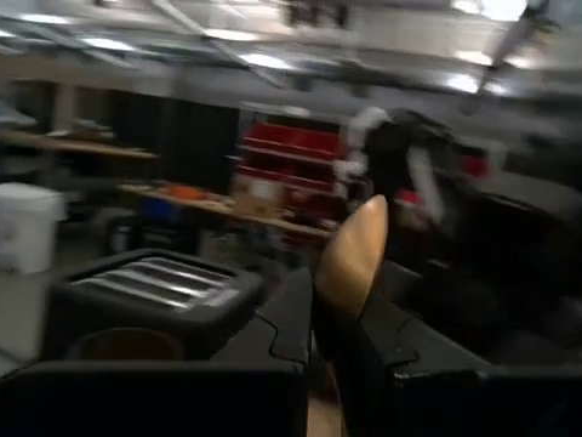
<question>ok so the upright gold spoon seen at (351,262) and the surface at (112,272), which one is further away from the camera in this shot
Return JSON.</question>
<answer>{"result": "surface at (112,272)"}</answer>
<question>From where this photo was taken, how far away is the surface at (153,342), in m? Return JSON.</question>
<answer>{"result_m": 0.37}</answer>
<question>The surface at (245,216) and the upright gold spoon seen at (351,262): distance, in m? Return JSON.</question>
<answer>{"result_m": 2.81}</answer>
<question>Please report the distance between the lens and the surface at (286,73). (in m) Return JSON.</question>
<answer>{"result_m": 4.94}</answer>
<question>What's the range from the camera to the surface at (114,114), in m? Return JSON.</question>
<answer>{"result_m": 4.95}</answer>
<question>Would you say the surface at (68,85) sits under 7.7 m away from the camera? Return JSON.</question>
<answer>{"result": true}</answer>
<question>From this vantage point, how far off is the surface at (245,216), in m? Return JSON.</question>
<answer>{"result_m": 2.87}</answer>
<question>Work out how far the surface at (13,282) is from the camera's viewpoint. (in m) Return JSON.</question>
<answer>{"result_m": 2.94}</answer>
